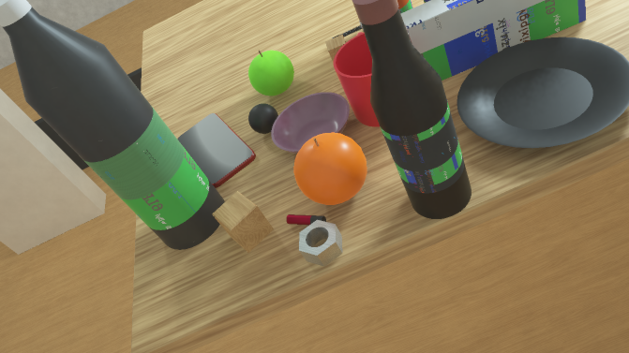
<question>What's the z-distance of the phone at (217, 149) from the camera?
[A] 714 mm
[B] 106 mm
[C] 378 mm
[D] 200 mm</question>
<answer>[A]</answer>
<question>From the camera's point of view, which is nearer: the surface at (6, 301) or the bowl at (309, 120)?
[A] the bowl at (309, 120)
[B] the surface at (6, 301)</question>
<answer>[A]</answer>
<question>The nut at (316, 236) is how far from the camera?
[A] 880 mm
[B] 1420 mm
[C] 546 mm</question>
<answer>[C]</answer>
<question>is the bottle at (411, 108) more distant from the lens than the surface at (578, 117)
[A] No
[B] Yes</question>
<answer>[A]</answer>
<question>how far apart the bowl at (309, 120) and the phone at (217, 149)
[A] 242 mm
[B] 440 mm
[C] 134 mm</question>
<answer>[C]</answer>
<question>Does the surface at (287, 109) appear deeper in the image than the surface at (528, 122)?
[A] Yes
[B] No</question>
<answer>[A]</answer>
